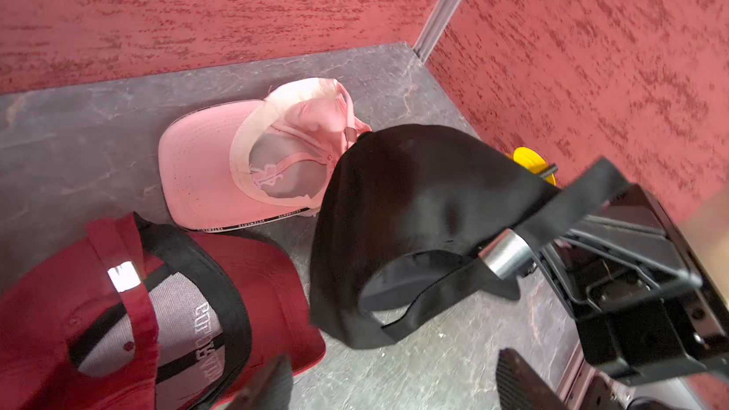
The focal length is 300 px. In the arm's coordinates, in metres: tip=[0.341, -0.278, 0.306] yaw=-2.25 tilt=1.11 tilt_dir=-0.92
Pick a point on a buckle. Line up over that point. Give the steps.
Buckle: pixel (500, 253)
Spot straight below the gripper: (279, 394)
Offset right in the image ≈ 0.060 m
Offset up in the image ≈ 0.048 m
Image right, in the arm's axes = (cos(yaw), sin(yaw)) = (cos(-2.25), sin(-2.25)) = (-0.628, -0.778)
Image up, in the arm's axes = (-sin(yaw), cos(yaw)) = (0.778, -0.628)
Move = offset right * image right + offset up * image up = 0.060 * (-0.628, -0.778) + 0.048 * (0.778, -0.628) = (0.000, -0.077) m
New position = tip + move = (0.341, -0.278) + (0.000, -0.077) = (0.341, -0.355) m
Distance to move = sqrt(0.000^2 + (-0.077)^2) = 0.077 m
Already lined up (within 0.02 m)? 0.077 >= 0.02, so no
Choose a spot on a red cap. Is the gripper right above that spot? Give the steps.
Red cap: pixel (44, 347)
Spot straight below the gripper: (279, 394)
Offset right in the image ≈ -0.177 m
Offset up in the image ≈ 0.025 m
Image right, in the arm's axes = (cos(yaw), sin(yaw)) = (cos(-2.25), sin(-2.25)) = (-0.628, -0.778)
Image up, in the arm's axes = (-sin(yaw), cos(yaw)) = (0.778, -0.628)
Move = offset right * image right + offset up * image up = -0.177 * (-0.628, -0.778) + 0.025 * (0.778, -0.628) = (0.131, 0.122) m
New position = tip + move = (0.341, -0.278) + (0.131, 0.122) = (0.472, -0.156) m
Distance to move = sqrt(0.131^2 + 0.122^2) = 0.179 m
Lined up (within 0.02 m)? 0.179 >= 0.02, so no
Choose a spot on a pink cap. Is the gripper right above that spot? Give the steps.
Pink cap: pixel (203, 173)
Spot straight below the gripper: (279, 394)
Offset right in the image ≈ -0.138 m
Offset up in the image ≈ 0.222 m
Image right, in the arm's axes = (cos(yaw), sin(yaw)) = (cos(-2.25), sin(-2.25)) = (-0.628, -0.778)
Image up, in the arm's axes = (-sin(yaw), cos(yaw)) = (0.778, -0.628)
Move = offset right * image right + offset up * image up = -0.138 * (-0.628, -0.778) + 0.222 * (0.778, -0.628) = (0.259, -0.032) m
New position = tip + move = (0.341, -0.278) + (0.259, -0.032) = (0.600, -0.310) m
Distance to move = sqrt(0.259^2 + (-0.032)^2) = 0.261 m
Lined up (within 0.02 m)? 0.261 >= 0.02, so no
